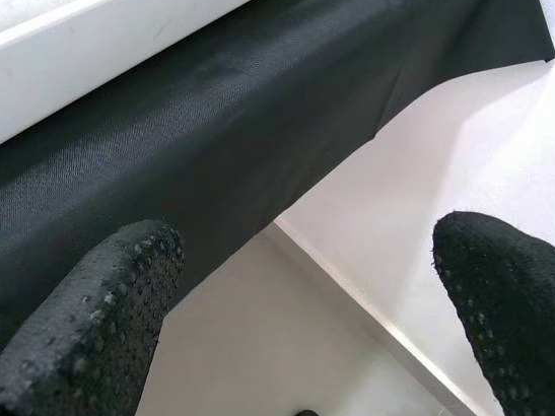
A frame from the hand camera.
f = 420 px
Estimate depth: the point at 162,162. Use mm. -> Roughly 165 mm.
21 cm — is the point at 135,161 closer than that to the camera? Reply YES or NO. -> YES
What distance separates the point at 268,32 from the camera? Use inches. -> 8.0 in or so.
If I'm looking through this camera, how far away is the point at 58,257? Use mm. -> It's roughly 144 mm from the lens.
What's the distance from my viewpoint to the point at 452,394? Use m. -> It's about 0.801 m away.
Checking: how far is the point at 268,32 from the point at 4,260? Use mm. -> Just about 151 mm.
